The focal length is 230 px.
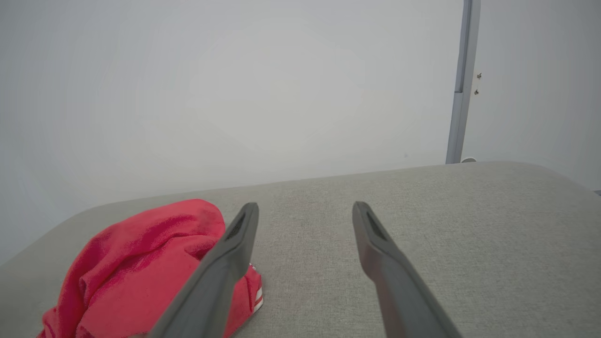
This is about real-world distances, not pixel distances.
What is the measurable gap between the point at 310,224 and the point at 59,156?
86.0 centimetres

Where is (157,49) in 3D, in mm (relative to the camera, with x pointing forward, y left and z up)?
(547, 341, 281)

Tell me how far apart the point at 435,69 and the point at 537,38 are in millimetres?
261

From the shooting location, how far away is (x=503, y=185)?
13.94 inches

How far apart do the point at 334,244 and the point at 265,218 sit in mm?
123

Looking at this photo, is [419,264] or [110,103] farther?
[110,103]

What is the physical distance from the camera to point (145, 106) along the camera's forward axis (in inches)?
23.89

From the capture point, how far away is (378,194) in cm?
38.2

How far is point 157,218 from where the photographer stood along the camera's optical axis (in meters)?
0.241

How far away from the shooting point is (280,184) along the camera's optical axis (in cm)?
47.3

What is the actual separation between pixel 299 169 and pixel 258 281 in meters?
0.423

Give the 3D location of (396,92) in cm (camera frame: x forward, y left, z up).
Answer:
(54.9, -22.7, 17.9)

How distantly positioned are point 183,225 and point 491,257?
0.331 metres

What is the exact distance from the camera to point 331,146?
0.617 metres

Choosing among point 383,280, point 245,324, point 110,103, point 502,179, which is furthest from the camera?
point 110,103

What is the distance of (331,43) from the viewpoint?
0.517m

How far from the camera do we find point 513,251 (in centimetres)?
24.5

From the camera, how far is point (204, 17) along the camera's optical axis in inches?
20.14

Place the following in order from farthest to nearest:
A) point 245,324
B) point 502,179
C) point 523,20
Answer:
point 523,20 > point 502,179 > point 245,324

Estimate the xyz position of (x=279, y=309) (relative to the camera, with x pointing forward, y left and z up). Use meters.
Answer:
(0.238, 0.022, -0.144)

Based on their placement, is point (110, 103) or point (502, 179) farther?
point (110, 103)

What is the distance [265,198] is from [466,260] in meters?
0.308

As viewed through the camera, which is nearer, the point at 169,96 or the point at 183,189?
the point at 169,96
